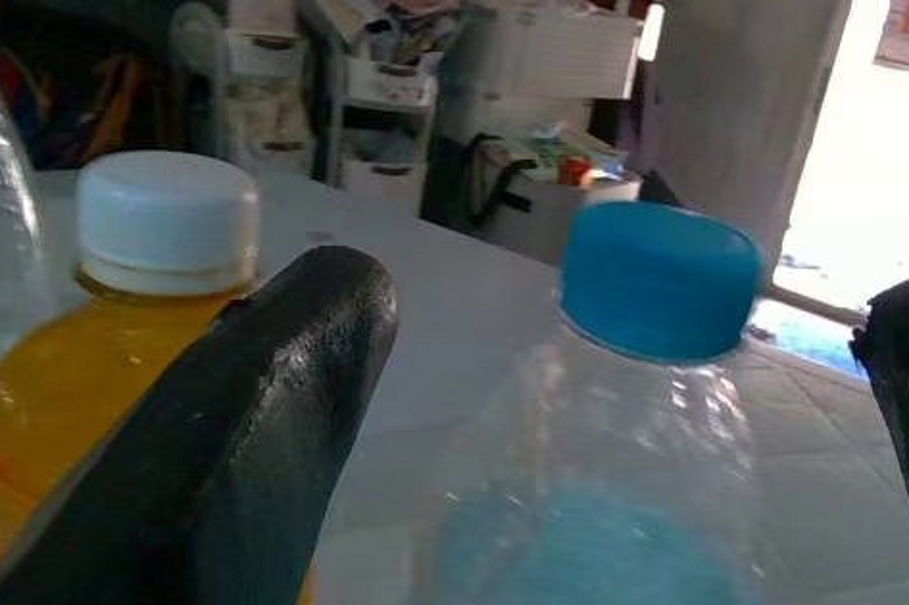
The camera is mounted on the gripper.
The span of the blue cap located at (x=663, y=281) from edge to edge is 0.027 metres.
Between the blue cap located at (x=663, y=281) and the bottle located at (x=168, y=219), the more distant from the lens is the bottle.
